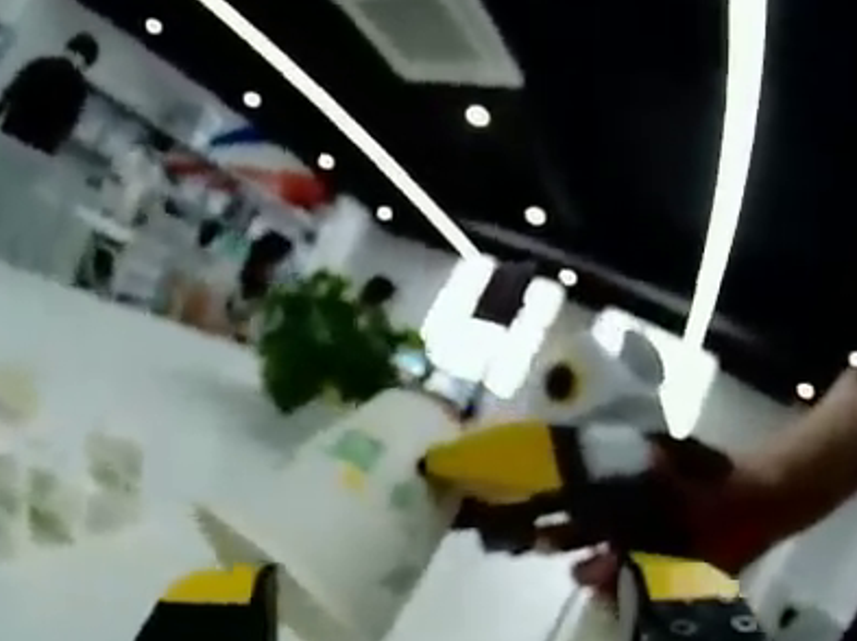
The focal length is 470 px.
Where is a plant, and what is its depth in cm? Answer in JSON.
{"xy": [326, 347], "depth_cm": 71.9}
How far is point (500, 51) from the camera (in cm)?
194.8
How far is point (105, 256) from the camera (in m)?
2.086
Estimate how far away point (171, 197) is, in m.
4.040
